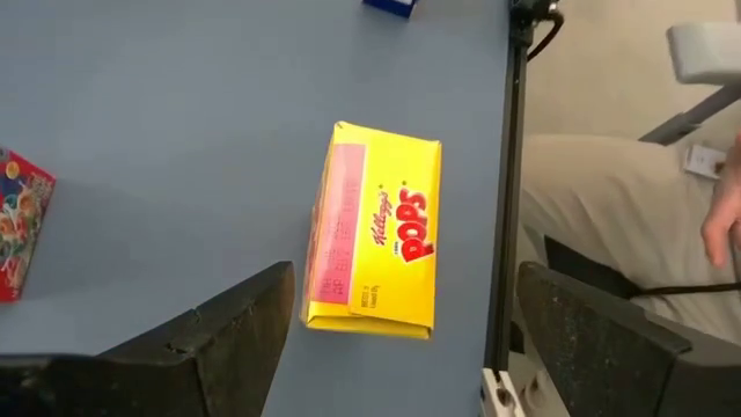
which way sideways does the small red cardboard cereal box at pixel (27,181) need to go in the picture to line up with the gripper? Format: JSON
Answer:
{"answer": "right"}
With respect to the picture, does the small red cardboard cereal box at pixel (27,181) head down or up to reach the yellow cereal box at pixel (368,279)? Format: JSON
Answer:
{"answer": "down"}
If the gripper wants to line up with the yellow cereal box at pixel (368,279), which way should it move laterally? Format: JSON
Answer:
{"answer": "left"}
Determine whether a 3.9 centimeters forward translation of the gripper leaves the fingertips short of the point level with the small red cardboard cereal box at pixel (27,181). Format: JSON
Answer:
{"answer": true}
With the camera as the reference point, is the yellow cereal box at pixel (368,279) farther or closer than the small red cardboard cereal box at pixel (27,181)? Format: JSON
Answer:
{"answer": "closer"}
